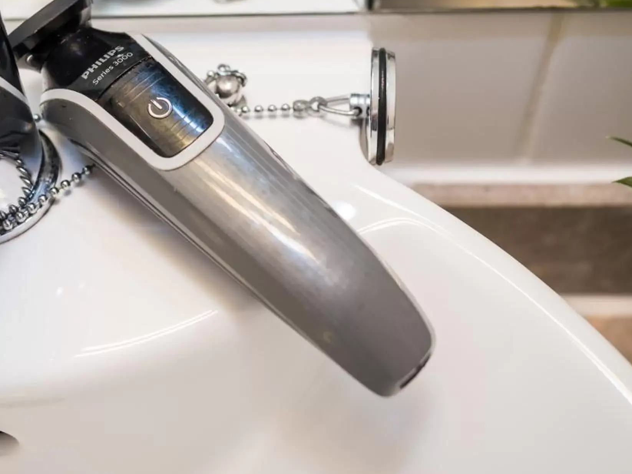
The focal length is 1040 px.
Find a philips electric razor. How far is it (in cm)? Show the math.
Pixel: (223, 191)
Edge pixels: (33, 17), (417, 370)
Apparent span = √((417 − 33)² + (370 − 17)²) = 522 px
Actual span ≈ 16.2 cm
Distance from the camera = focal length × actual span ÷ apparent span = 1040 × 16.2 ÷ 522 = 32.3 cm
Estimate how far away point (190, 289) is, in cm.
34.6
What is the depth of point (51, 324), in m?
0.34
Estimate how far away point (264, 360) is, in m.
0.36
